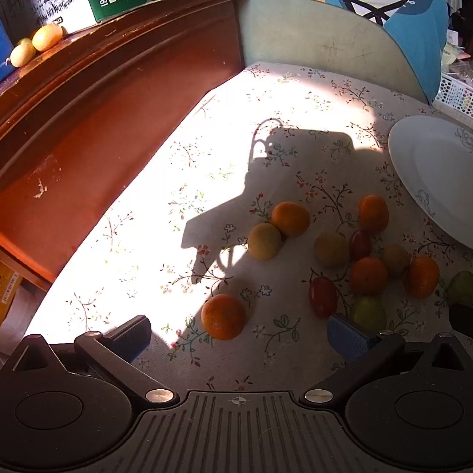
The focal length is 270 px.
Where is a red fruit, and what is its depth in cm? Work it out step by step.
Pixel: (323, 296)
Opposite edges: (323, 276), (323, 317)
Size in the image = 317 − 276 = 41 px
Physical size ≈ 3.0 cm
Depth = focal length × physical size ÷ size in the image = 270 × 3.0 ÷ 41 = 19.8 cm
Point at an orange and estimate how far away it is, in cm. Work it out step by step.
Pixel: (222, 312)
Opposite edges: (211, 298), (236, 336)
Size in the image = √((236 − 211)² + (336 − 298)²) = 45 px
Physical size ≈ 3.1 cm
Depth = focal length × physical size ÷ size in the image = 270 × 3.1 ÷ 45 = 18.6 cm
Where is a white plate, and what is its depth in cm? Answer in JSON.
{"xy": [456, 179], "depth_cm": 23.2}
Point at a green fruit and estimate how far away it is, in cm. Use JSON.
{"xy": [367, 311], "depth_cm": 16.8}
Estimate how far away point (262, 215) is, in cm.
24.1
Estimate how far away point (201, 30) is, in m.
0.267
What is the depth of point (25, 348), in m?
0.071
